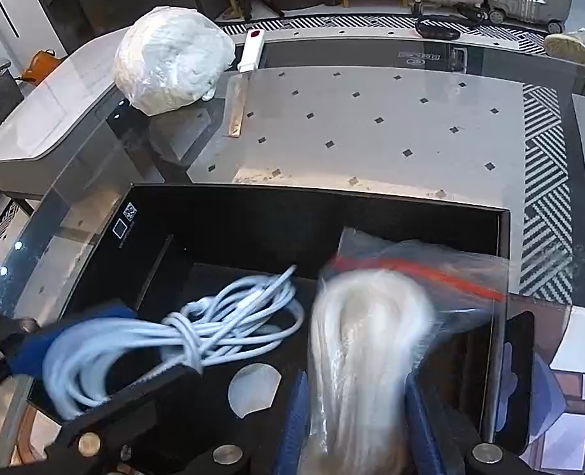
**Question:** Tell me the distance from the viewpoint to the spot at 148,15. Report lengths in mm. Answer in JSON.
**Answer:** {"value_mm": 343}

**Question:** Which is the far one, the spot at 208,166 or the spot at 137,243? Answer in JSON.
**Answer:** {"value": "spot at 208,166"}

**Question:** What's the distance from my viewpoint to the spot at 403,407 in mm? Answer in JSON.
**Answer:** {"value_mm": 98}

